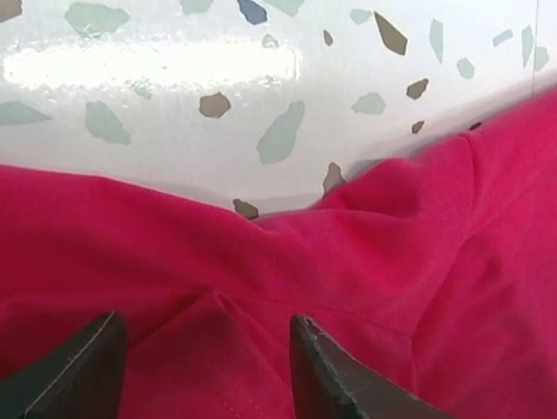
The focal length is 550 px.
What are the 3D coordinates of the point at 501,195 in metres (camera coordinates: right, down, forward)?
(0.080, -0.005, 0.204)

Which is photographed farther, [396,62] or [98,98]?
[396,62]

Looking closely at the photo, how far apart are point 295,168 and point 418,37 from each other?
0.068 m

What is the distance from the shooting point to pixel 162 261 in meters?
0.159

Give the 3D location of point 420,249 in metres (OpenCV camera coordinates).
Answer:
(0.046, 0.013, 0.182)

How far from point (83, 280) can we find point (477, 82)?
164mm

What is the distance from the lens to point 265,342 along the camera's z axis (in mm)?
175

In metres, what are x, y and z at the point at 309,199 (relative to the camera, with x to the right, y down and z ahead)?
(0.010, -0.003, 0.193)

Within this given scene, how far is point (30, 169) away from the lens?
5.75 inches

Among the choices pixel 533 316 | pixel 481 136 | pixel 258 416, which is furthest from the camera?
pixel 533 316

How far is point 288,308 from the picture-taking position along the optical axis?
0.574 feet

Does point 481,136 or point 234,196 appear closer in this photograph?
point 234,196

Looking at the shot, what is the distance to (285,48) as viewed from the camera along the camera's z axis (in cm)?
18.1

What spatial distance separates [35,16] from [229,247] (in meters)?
0.083

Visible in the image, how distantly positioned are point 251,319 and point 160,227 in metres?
0.041

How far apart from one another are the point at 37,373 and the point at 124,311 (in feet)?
0.195

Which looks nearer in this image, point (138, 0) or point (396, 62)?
point (138, 0)

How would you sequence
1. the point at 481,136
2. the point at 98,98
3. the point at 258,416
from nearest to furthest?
the point at 98,98, the point at 258,416, the point at 481,136

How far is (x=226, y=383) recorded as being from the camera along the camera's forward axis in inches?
6.75

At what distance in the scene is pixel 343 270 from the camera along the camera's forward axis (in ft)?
0.572

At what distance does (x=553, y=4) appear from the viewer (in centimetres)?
23.4

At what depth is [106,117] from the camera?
0.516ft

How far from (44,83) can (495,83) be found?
16.9 cm
